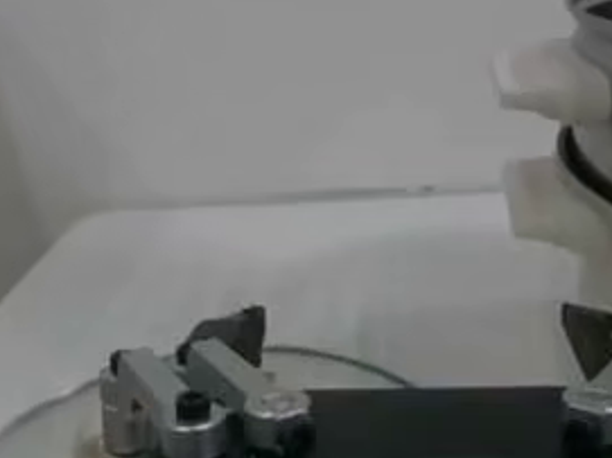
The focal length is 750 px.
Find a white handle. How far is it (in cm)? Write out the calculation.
Pixel: (547, 82)
Edges: (493, 81), (608, 81)
Size in the image = 608 − 493 = 115 px
True size ≈ 4.9 cm
Depth = focal length × true size ÷ size in the image = 750 × 4.9 ÷ 115 = 32.0 cm
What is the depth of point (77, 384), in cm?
47.0
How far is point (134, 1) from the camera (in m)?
0.681
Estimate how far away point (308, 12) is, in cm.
67.8
